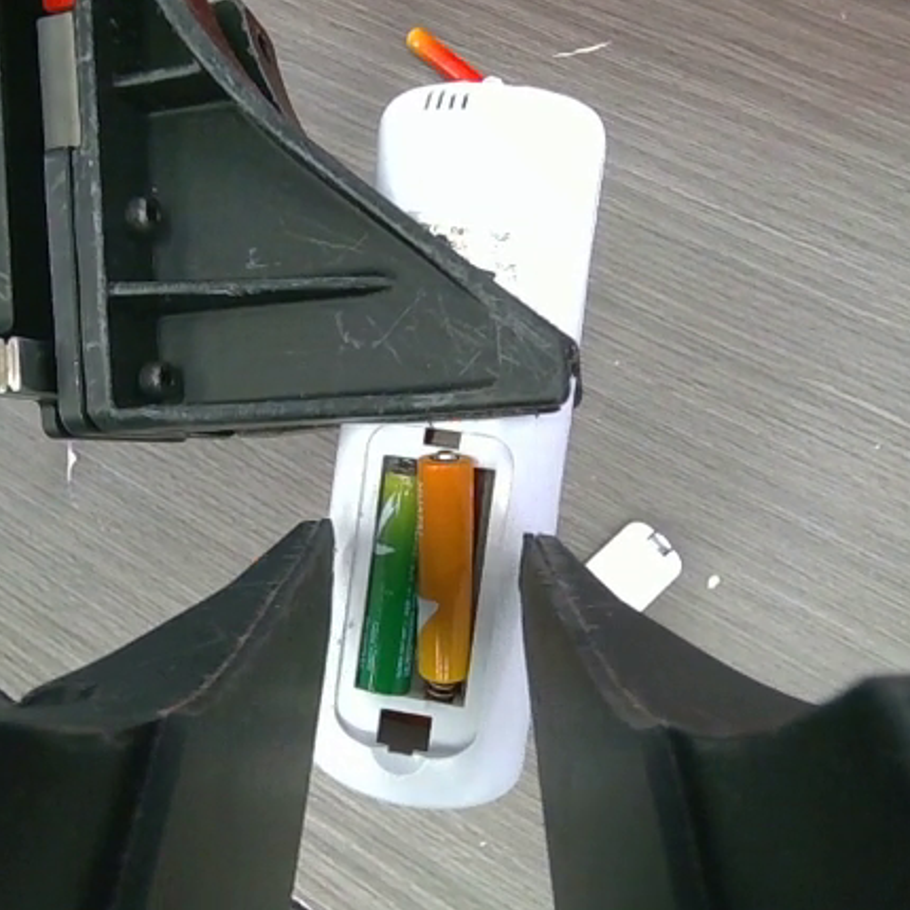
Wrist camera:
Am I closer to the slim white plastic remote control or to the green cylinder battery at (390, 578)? Pretty sure it's the green cylinder battery.
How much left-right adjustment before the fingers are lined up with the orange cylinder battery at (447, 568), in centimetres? 0.4 cm to the right, approximately.
